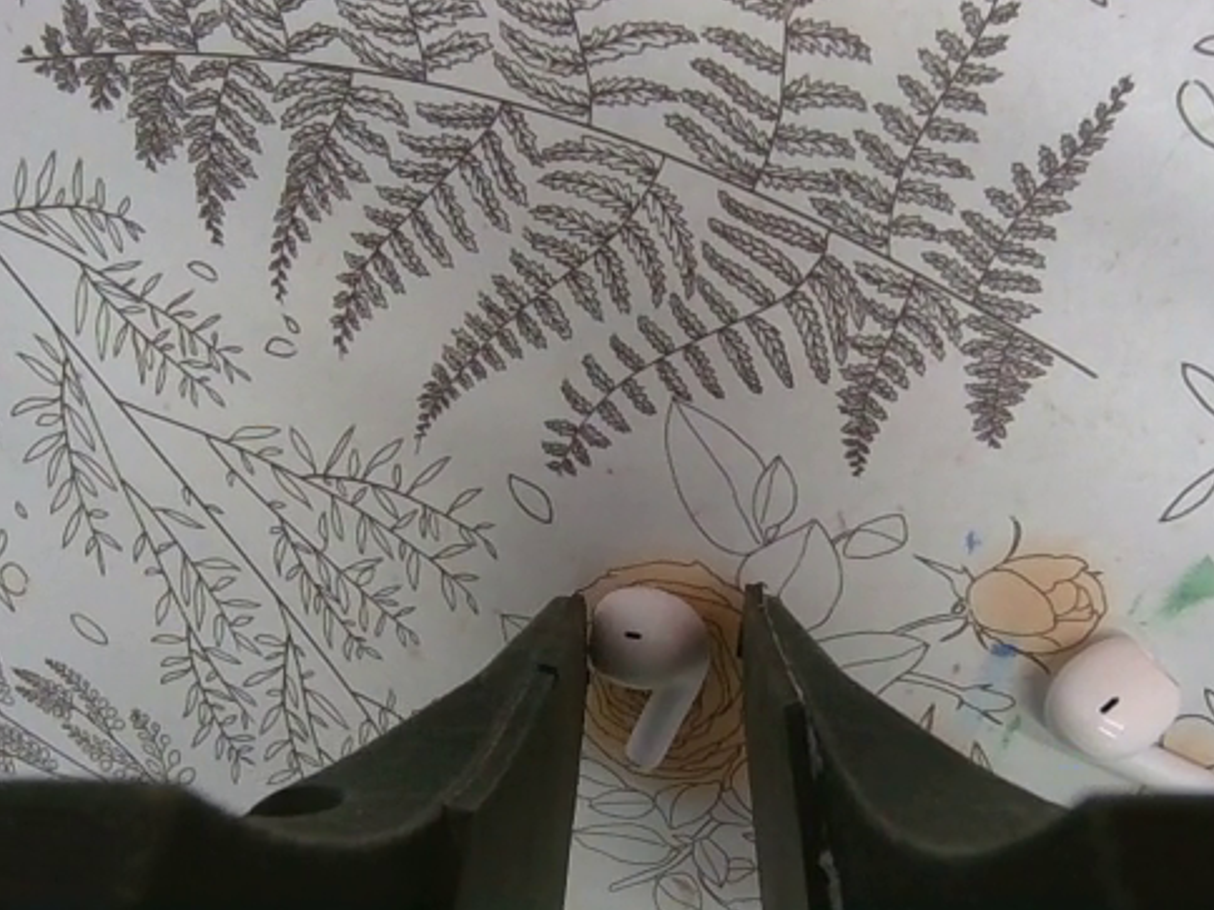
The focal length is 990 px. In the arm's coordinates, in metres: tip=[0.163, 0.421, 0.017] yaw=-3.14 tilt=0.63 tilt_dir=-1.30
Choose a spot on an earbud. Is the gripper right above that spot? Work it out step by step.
Earbud: at (648, 640)
Spot straight below the gripper: (664, 621)
Error right in the picture ≈ -0.002 m
Error up in the picture ≈ -0.002 m
Picture right, in the arm's axes = (cos(yaw), sin(yaw)) = (cos(-3.14), sin(-3.14)) = (-1.000, -0.002)
Picture up, in the arm's axes = (-sin(yaw), cos(yaw)) = (0.002, -1.000)
Move = error right · picture right + error up · picture up = -0.002 · (-1.000, -0.002) + (-0.002) · (0.002, -1.000) = (0.002, 0.002) m
Target = tip + move = (0.163, 0.421) + (0.002, 0.002) = (0.165, 0.423) m
Length of the move = √(0.002² + 0.002²) = 0.003 m
Lined up (within 0.02 m)? 0.003 < 0.02, so yes
